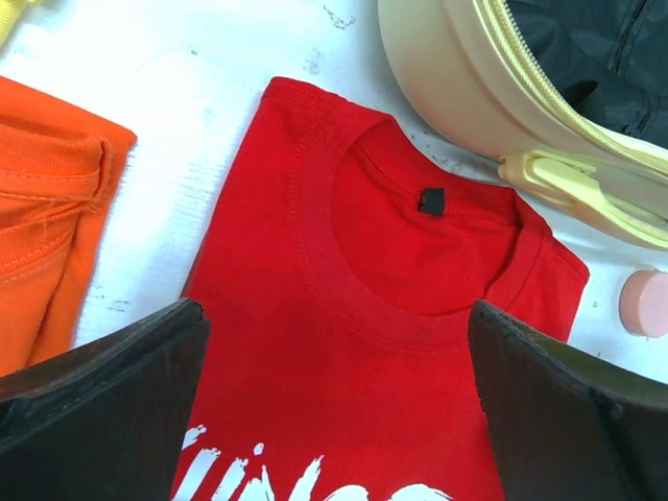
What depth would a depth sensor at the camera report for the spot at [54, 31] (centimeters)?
approximately 20.7 cm
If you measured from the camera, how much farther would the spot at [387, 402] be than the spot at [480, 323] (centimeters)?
approximately 13.0 cm
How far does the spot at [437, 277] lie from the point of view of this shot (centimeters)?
approximately 27.0 cm
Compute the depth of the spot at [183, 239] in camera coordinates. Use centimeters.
approximately 23.4 cm
